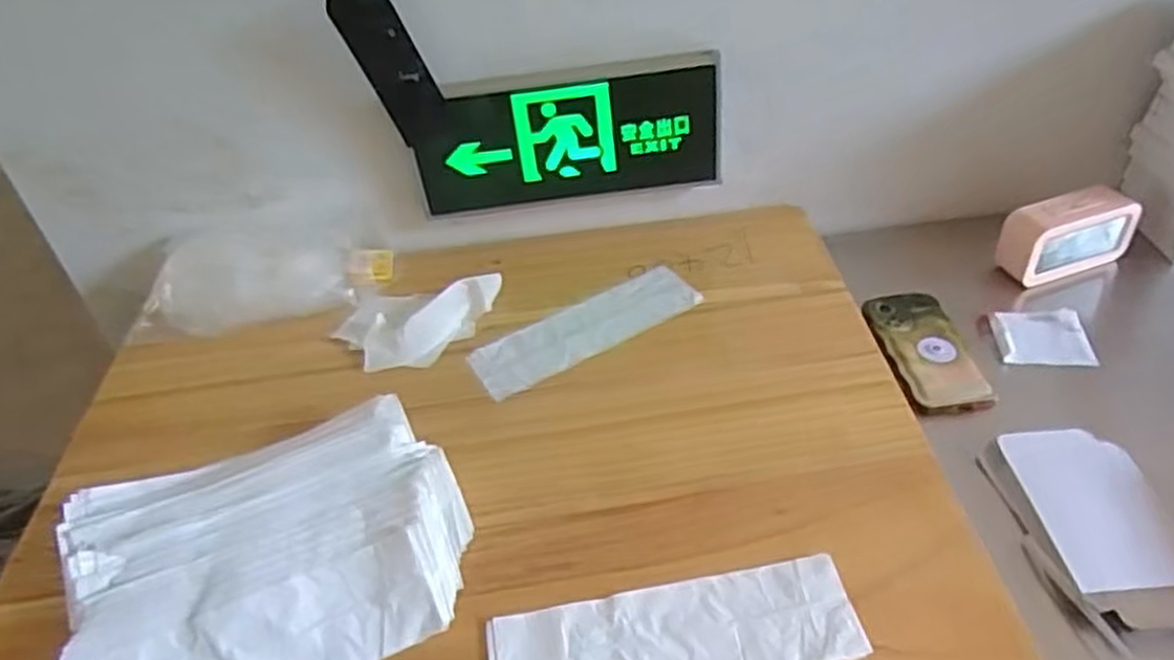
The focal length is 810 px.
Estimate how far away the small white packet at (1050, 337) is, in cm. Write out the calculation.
Edges: (988, 315), (1099, 364)
Real size ≈ 12.2 cm
Size in pixels = √((1099 − 988)² + (364 − 315)²) = 121 px
Depth = focal length × real size / size in pixels = 810 × 12.2 / 121 = 81.7 cm
